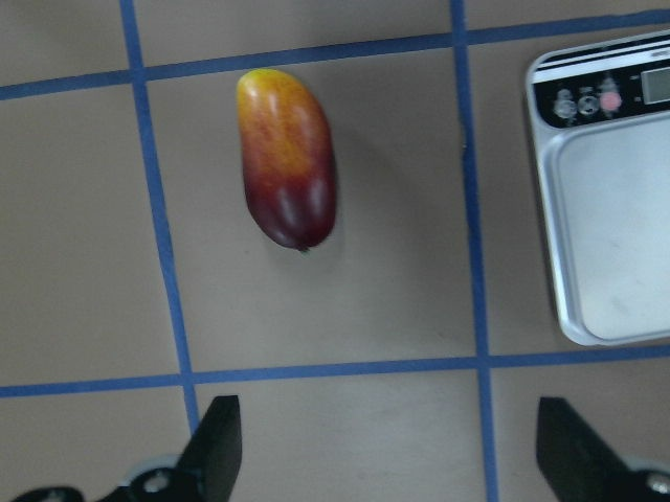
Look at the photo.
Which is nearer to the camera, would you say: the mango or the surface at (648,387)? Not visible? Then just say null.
Looks like the mango.
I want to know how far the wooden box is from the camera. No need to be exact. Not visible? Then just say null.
null
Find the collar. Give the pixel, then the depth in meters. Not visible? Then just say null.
null
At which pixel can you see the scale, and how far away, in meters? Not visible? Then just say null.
(619,242), 0.33 m
